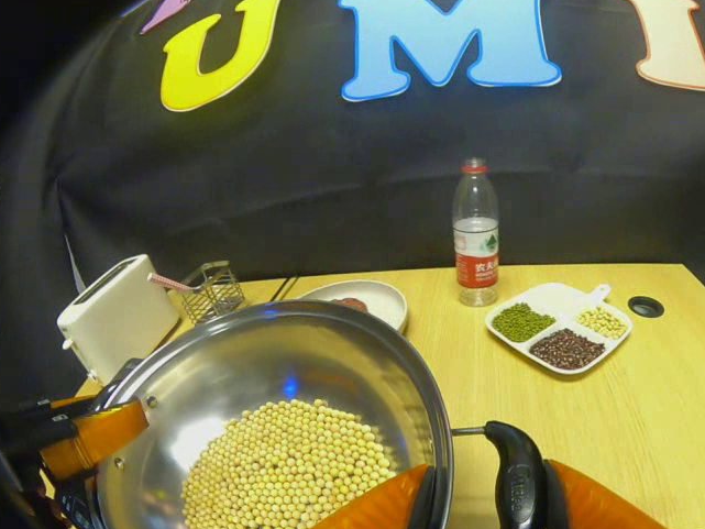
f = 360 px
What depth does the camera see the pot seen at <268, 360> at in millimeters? 255
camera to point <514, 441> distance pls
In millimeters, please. 104
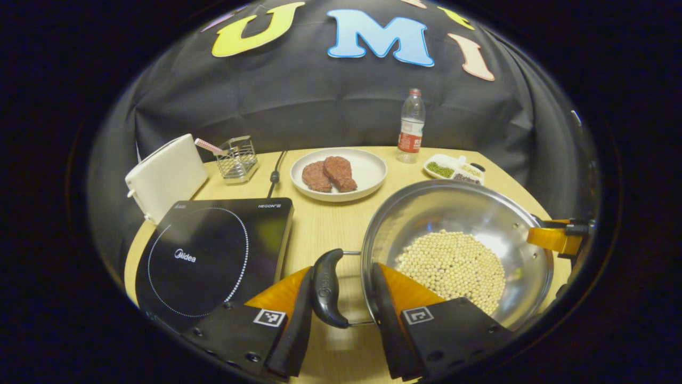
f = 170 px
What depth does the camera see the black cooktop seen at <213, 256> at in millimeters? 150
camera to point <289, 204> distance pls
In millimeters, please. 236
